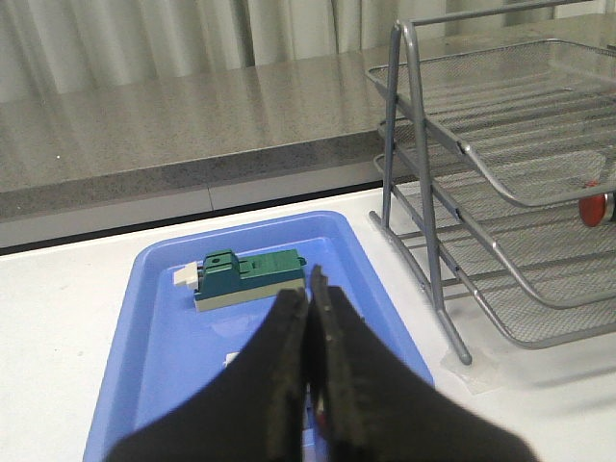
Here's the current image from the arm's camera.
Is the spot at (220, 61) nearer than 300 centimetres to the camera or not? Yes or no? Yes
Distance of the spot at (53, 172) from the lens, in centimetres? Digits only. 68.1
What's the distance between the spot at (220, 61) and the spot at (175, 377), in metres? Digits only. 0.975
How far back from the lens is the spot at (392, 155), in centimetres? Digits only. 53.7
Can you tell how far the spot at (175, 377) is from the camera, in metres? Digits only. 0.432
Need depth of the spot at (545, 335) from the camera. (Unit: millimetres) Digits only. 367
